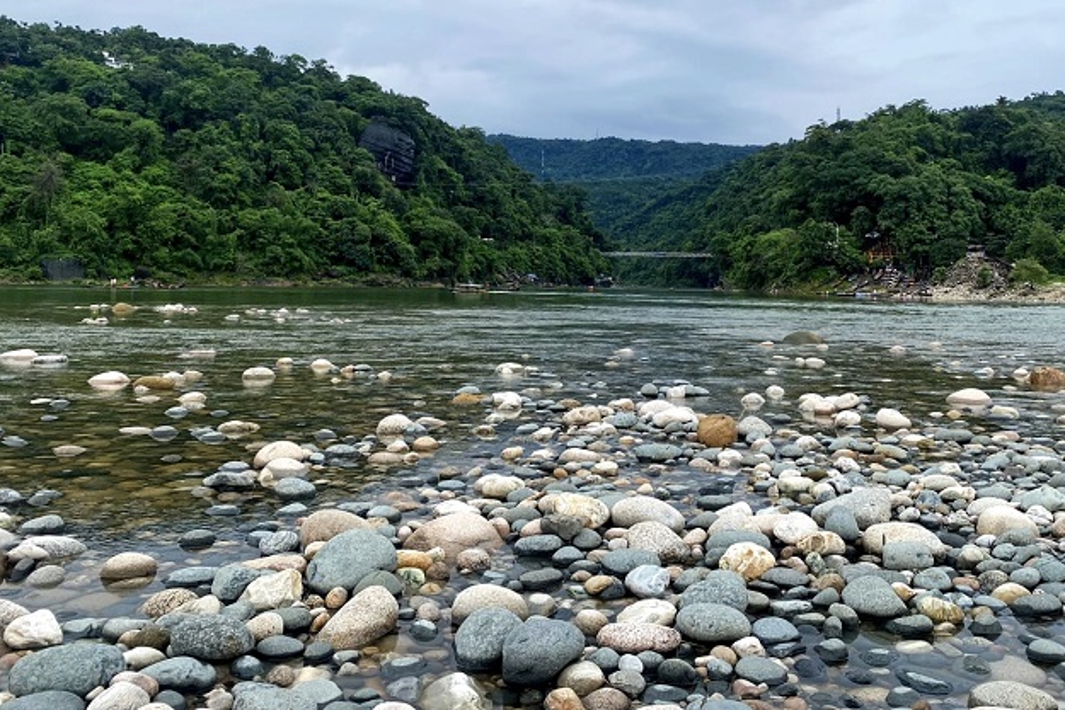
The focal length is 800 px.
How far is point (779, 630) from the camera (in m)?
4.90
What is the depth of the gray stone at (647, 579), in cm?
560.9
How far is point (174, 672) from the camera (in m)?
4.15
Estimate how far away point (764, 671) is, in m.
4.46
